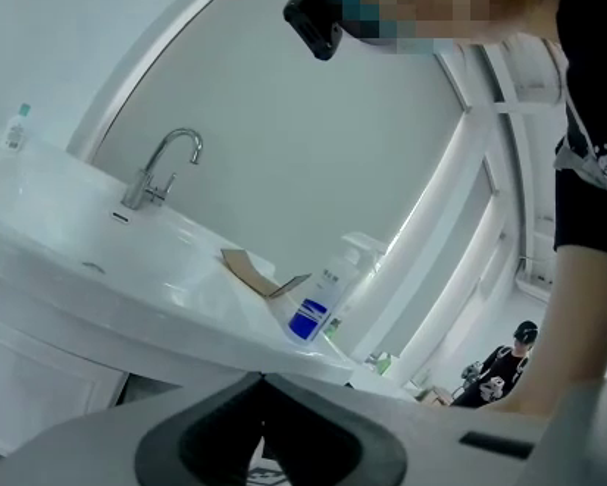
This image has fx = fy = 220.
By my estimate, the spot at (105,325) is 167 millimeters from the camera.
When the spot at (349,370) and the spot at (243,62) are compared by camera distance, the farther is the spot at (243,62).
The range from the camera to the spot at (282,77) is 867 millimeters.
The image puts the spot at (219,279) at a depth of 522 millimeters.
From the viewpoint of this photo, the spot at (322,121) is 1020 millimeters away.
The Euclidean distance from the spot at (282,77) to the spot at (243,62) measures 182 millimeters.
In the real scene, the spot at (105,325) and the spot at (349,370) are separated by 398 millimeters, point to point.
